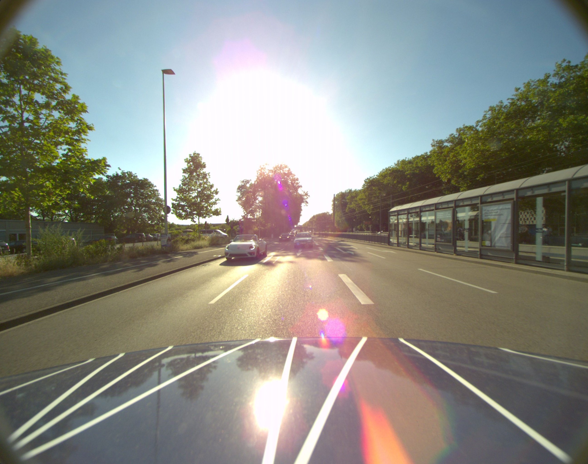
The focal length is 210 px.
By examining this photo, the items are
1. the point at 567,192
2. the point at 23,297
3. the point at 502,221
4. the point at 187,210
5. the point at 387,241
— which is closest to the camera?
the point at 23,297

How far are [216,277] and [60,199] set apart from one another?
682 centimetres

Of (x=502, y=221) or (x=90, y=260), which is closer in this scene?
(x=502, y=221)

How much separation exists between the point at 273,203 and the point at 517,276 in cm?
3928

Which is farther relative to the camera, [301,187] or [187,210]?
[301,187]

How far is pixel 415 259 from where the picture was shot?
11074 millimetres

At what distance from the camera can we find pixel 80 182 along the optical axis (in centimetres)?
903

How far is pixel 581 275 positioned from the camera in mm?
5790

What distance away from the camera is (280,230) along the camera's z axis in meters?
66.6

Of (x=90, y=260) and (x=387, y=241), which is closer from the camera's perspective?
(x=90, y=260)

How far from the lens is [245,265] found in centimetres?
1040

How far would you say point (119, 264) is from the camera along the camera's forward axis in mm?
9760

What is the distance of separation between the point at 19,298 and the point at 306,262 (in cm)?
941

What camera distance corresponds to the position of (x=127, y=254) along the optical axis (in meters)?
10.9

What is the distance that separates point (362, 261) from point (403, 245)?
8.60 metres

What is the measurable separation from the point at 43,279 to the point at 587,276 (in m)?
16.3

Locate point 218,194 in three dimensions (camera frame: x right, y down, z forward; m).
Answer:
(-7.71, -3.99, 20.71)

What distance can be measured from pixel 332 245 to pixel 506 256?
46.0ft

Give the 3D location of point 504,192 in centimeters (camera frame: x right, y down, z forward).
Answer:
(806, -161, 795)

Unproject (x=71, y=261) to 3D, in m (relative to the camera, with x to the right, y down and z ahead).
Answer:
(-9.02, 1.08, 8.33)

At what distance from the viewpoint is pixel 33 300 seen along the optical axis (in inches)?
193

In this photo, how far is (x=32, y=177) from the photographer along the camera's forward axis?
699 centimetres

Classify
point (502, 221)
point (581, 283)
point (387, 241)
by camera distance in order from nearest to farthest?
point (581, 283) → point (502, 221) → point (387, 241)
